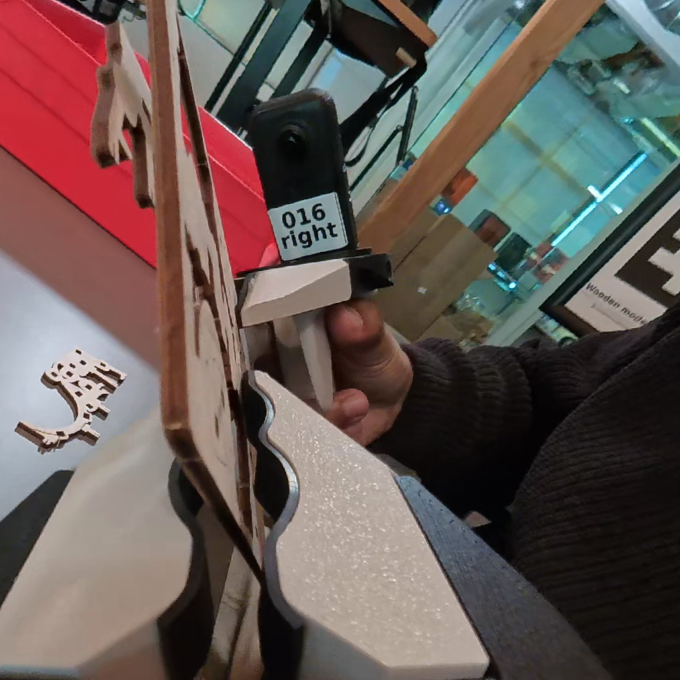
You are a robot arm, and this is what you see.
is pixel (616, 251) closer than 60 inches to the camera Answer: yes
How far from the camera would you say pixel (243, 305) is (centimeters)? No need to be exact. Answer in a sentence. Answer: Measured from the camera, pixel (243, 305) is 16 centimeters away.
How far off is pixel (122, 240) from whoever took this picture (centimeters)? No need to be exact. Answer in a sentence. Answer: The depth of pixel (122, 240) is 44 centimeters.
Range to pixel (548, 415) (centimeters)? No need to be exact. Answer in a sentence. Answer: Pixel (548, 415) sits 41 centimeters from the camera.
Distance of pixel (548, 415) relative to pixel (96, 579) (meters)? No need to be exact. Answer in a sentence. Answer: Taking depth into account, pixel (96, 579) and pixel (548, 415) are 0.39 meters apart.
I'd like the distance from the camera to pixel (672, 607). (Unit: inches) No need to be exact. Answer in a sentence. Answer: From the lens, pixel (672, 607) is about 9 inches away.
